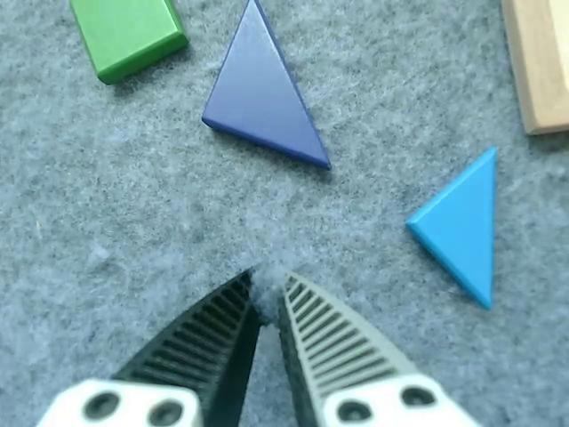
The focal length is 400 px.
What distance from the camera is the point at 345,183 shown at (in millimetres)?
133

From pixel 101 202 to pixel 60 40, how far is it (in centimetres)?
6.7

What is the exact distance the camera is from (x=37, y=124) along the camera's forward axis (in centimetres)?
15.5

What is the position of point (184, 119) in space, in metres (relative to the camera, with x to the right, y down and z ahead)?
(-0.036, -0.034, 0.145)

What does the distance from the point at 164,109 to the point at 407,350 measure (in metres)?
0.116

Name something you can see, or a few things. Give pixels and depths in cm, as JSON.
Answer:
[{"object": "light blue triangle", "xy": [462, 228], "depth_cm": 11.7}, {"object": "green square", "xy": [129, 35], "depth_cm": 14.2}, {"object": "dark blue triangle", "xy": [262, 93], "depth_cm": 13.1}]

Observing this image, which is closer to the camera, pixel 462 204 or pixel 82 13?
pixel 462 204

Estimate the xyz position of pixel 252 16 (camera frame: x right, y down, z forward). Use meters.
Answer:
(-0.011, -0.066, 0.135)

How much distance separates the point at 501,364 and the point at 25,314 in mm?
162

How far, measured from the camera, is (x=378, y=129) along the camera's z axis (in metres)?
0.133

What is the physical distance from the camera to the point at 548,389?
118 millimetres

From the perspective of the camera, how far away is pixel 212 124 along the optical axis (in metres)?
0.134

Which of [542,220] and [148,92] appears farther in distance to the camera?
[148,92]

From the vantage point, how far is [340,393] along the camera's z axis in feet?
0.243

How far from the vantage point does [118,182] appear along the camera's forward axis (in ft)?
0.481

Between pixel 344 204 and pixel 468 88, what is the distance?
5.4cm

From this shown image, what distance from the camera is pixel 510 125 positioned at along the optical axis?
12.6 centimetres

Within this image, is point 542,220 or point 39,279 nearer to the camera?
point 542,220
